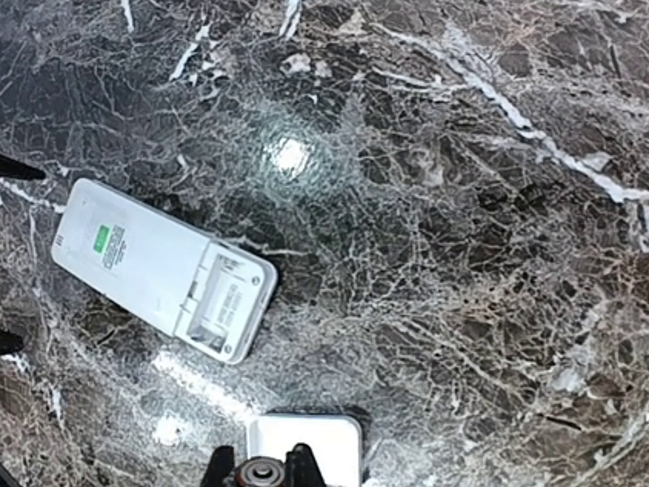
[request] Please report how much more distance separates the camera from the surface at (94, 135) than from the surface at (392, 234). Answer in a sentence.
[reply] The distance from the camera to the surface at (94, 135) exceeds that to the surface at (392, 234) by 0.06 meters.
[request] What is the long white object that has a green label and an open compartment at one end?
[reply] It appears to be a remote control lying face down with its battery compartment open.
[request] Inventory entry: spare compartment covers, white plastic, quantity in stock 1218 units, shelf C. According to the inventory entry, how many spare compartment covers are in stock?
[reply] The entry records 1218 units in stock.
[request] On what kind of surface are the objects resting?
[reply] A dark, veined, marble-like surface
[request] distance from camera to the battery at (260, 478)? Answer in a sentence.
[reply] As far as I can tell, the battery at (260, 478) is 0.09 meters from the camera.
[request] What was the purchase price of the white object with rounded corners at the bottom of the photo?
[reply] The photo cannot show that.
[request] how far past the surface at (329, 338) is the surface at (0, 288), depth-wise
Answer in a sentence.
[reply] In this image, the surface at (0, 288) is behind the surface at (329, 338) by roughly 0.08 meters.
